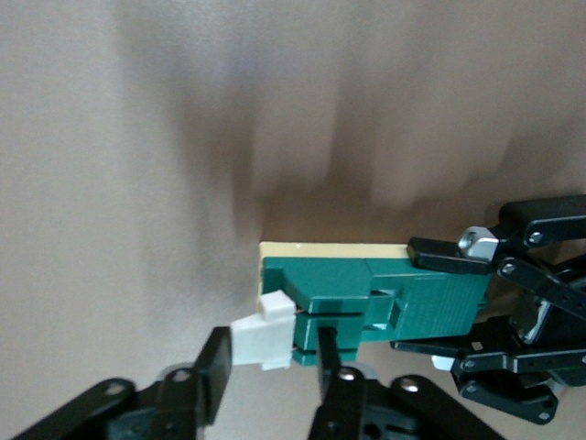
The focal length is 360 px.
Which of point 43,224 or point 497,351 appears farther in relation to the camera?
point 497,351

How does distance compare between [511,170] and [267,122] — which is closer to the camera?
[267,122]

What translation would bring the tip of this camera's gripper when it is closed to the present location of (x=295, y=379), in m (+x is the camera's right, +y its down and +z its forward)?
(0.011, 0.045, 0.071)

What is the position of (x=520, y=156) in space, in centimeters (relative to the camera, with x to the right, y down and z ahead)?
(12.2, -3.5, 19.0)

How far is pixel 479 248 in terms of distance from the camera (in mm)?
175

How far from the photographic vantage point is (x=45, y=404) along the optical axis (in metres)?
0.216

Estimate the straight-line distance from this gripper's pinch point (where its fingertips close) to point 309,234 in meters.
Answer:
0.063

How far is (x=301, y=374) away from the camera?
23.5 centimetres

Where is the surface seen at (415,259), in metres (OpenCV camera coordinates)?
(0.062, 0.020, 0.182)

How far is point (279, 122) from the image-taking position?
6.54 inches

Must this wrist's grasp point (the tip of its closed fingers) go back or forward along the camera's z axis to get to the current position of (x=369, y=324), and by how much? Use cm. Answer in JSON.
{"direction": "forward", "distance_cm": 1.9}

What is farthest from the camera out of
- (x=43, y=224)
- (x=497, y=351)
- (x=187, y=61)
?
(x=497, y=351)

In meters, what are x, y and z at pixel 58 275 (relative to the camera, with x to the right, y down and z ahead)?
(-0.124, 0.028, 0.183)

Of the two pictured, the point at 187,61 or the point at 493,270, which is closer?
the point at 187,61

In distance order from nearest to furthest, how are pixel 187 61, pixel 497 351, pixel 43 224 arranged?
pixel 187 61 < pixel 43 224 < pixel 497 351

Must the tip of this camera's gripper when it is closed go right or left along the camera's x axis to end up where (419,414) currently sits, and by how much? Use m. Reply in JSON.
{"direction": "right", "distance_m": 0.045}

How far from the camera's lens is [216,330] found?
0.156 meters

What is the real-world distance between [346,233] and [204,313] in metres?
0.093

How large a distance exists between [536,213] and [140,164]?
7.47 inches

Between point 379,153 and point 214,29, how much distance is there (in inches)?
3.72

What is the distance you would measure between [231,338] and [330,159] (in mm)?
96

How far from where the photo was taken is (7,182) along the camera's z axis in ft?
0.529

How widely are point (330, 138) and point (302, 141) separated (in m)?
0.014

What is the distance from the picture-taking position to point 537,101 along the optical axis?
0.585 ft

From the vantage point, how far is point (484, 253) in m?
0.176

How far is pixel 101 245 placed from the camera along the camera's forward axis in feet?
0.588

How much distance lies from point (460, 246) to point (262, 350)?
0.114 metres
